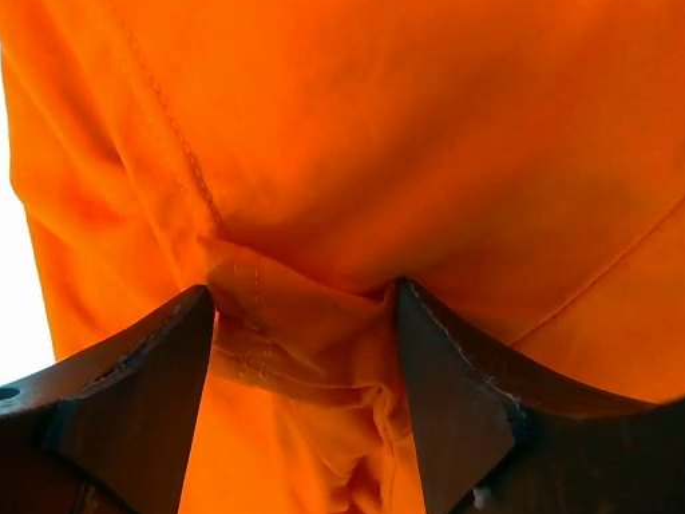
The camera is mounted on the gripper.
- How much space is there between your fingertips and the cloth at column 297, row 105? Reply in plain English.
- The Euclidean distance from the gripper fingertips to the cloth at column 297, row 105 is 53 millimeters.
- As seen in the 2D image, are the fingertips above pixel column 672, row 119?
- No.
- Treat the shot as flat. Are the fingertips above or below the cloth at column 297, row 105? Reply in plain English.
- In the shot, the fingertips are below the cloth at column 297, row 105.
